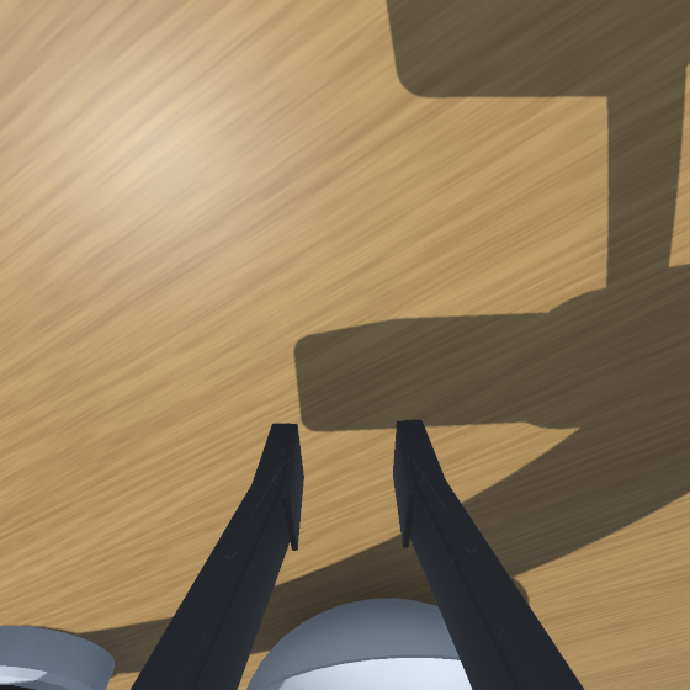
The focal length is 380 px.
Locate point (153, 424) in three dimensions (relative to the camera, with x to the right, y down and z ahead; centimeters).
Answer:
(-6.5, 2.7, 13.0)

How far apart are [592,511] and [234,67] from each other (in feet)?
0.678

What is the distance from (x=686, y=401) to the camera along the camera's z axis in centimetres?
13.5

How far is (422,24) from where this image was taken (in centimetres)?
7.6

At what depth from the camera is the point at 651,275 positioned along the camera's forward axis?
0.353 feet

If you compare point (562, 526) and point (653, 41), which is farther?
point (562, 526)

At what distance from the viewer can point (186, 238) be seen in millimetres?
97

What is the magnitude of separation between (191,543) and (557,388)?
163 millimetres

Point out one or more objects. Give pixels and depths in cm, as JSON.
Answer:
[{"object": "bowl", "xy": [361, 642], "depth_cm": 15.8}]

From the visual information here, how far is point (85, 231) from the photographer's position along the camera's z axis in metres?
0.095

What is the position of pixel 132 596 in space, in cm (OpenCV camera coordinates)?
(-10.7, 12.7, 19.3)

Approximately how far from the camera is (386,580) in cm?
19.5

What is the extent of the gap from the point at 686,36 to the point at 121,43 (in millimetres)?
114

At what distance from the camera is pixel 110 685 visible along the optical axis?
256mm

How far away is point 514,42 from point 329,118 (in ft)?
0.132

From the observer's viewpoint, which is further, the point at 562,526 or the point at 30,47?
the point at 562,526

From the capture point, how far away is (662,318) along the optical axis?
11.6 centimetres

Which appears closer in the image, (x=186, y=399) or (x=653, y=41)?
(x=653, y=41)
